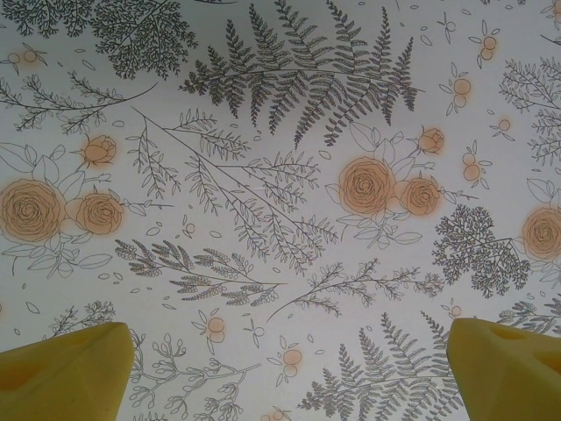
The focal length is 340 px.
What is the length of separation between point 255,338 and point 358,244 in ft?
0.316

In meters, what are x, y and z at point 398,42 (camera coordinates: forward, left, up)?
(0.232, -0.079, 0.115)

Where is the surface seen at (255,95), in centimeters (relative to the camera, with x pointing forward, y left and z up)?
(22.2, 1.8, 7.5)

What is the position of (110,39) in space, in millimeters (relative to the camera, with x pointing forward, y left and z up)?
(209, 107, 106)

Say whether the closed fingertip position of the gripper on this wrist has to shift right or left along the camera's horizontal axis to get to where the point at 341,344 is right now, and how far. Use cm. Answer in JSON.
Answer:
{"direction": "right", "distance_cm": 3.9}

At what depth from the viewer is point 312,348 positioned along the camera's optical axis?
238 millimetres

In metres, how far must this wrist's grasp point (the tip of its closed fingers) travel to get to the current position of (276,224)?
0.138

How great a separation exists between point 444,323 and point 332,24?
225 mm

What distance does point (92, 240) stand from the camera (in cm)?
21.5

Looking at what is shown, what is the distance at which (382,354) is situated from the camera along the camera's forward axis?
24.5 cm

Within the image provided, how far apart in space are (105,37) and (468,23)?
24.3 cm

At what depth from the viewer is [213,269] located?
22.6 cm

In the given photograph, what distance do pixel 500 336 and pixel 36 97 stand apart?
0.257m

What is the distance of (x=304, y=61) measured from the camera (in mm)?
225

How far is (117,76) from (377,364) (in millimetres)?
261

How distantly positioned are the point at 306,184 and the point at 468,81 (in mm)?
138

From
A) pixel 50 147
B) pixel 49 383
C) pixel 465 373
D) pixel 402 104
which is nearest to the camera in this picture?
pixel 49 383

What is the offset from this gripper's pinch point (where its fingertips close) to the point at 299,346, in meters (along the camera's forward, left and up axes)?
(0.143, -0.009, -0.060)

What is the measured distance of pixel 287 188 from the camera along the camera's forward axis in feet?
0.751

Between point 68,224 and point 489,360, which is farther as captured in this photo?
point 68,224

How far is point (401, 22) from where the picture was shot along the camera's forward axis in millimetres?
231

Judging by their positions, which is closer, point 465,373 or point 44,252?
point 465,373

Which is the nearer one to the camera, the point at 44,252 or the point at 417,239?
the point at 44,252

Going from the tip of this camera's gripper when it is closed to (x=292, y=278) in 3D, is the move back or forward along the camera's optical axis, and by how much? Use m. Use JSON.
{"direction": "forward", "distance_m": 0.140}

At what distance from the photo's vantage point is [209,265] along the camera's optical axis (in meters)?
0.226

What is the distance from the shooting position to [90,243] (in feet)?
0.706

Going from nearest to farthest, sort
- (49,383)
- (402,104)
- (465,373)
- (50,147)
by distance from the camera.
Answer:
(49,383) < (465,373) < (50,147) < (402,104)
